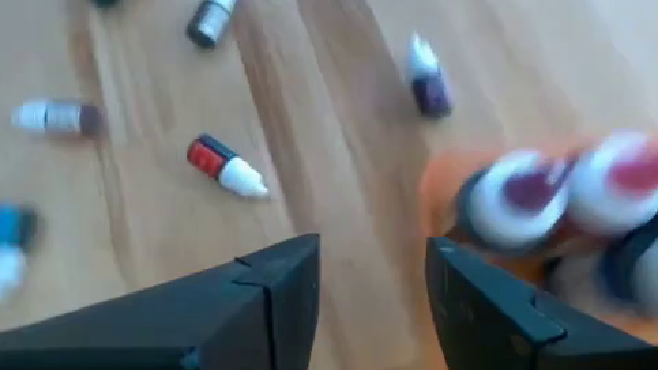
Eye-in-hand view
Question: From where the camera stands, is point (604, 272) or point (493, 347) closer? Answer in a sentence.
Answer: It looks like point (493, 347) is nearer.

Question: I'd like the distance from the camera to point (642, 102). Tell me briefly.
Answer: About 253 mm from the camera.

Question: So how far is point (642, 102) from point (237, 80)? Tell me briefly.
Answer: Just about 241 mm.

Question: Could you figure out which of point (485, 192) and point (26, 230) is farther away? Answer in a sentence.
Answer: Point (26, 230) is further away.

